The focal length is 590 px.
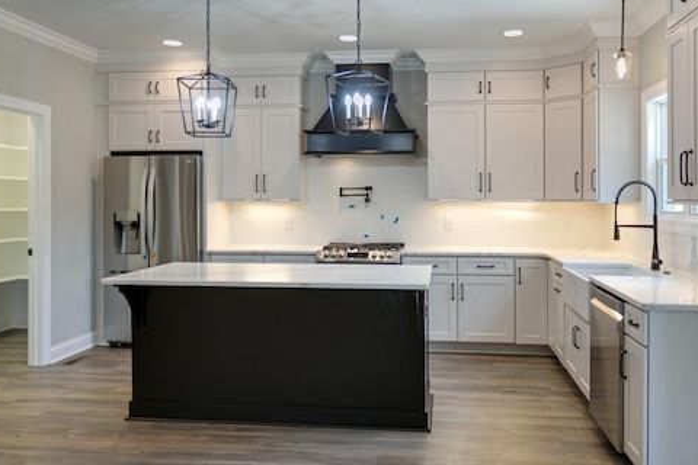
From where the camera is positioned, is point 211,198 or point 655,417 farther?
point 211,198

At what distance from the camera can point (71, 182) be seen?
5093 millimetres

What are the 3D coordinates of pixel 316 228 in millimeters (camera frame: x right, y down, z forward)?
(-310, -38, 5705)

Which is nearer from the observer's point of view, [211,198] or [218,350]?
[218,350]

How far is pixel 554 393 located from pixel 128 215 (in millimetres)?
3723

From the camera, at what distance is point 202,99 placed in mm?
3443

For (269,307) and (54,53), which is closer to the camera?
(269,307)

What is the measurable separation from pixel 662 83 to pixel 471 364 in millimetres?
2515

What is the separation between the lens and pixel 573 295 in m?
3.96

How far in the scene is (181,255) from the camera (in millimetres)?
5193

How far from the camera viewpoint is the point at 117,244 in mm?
5283

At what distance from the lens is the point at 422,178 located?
18.1 feet

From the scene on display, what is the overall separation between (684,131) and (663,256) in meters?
1.40

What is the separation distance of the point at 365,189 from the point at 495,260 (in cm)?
141

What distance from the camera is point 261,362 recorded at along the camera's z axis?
356 centimetres

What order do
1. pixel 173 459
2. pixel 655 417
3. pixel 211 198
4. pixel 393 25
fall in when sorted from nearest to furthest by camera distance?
1. pixel 655 417
2. pixel 173 459
3. pixel 393 25
4. pixel 211 198

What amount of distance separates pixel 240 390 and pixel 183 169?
2285 millimetres

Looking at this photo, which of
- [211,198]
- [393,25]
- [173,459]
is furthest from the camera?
[211,198]

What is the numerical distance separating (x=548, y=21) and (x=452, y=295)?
2.29 m

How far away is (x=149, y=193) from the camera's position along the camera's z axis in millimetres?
5174

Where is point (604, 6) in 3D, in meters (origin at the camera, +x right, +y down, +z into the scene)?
(1.73, -1.54, 3.89)

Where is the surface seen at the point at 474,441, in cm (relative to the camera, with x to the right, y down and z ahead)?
(69, 114, 326)

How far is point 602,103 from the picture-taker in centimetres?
441
